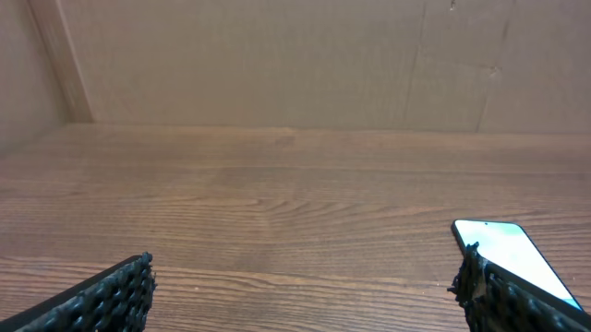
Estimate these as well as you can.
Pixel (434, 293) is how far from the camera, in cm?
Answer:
About 27.9 cm
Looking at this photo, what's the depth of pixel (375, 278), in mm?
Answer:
About 294 mm
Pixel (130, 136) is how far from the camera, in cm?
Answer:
About 59.9 cm
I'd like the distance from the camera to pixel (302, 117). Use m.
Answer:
About 0.615 m
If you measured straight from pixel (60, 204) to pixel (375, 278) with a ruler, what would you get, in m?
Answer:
About 0.419 m
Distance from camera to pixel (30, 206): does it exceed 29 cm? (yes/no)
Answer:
Yes
